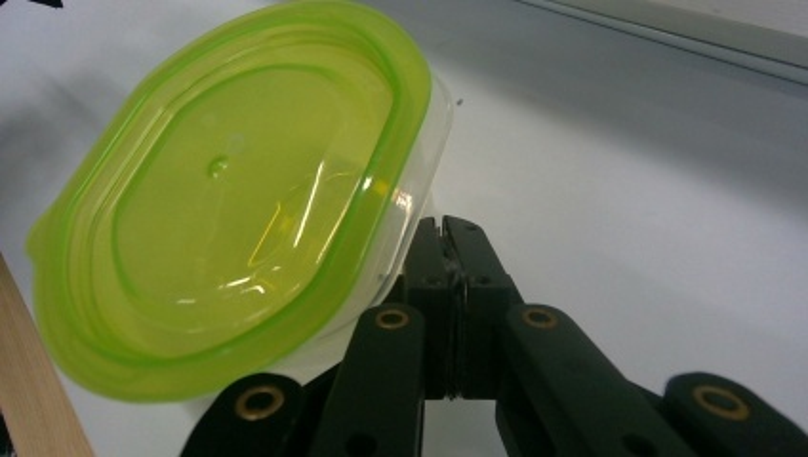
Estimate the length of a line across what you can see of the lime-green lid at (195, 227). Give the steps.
Real size ≈ 18.2 cm
Edge pixels: (42, 331), (429, 70)
Size in pixels = √((429 − 42)² + (331 − 70)²) = 467 px
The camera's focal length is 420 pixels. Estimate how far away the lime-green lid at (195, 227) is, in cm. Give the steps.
Depth = focal length × real size ÷ size in pixels = 420 × 18.2 ÷ 467 = 16.4 cm
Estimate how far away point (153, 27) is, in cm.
25.6
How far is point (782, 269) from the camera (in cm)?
11.2
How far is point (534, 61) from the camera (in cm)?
16.3
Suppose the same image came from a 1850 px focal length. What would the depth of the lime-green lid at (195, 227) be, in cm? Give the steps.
Depth = focal length × real size ÷ size in pixels = 1850 × 18.2 ÷ 467 = 72.1 cm
